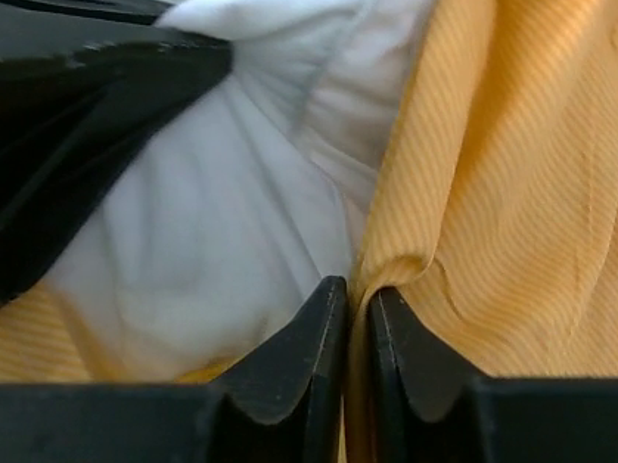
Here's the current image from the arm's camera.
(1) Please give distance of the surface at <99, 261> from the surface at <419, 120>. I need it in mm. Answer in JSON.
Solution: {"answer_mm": 92}
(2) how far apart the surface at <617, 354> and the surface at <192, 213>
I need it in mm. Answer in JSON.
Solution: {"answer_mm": 139}
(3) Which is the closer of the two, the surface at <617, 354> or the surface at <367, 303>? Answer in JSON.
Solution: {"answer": "surface at <367, 303>"}
